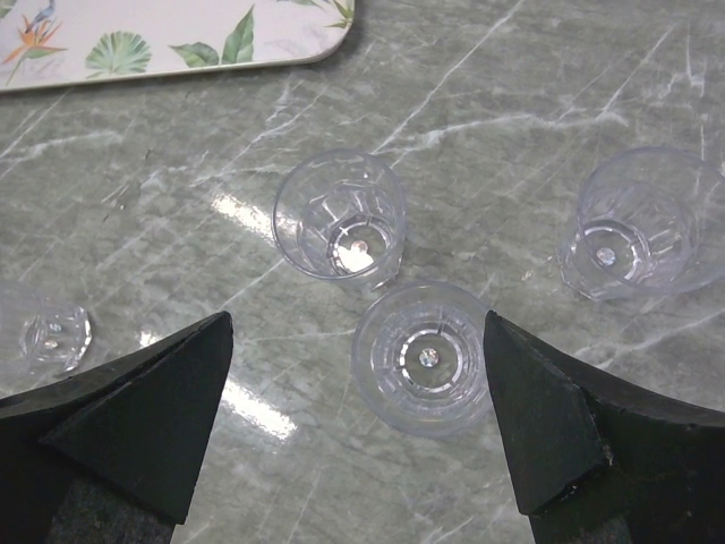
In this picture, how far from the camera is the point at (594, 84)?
0.36 m.
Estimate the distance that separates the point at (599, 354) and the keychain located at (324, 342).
No keychain in view, so I can't say.
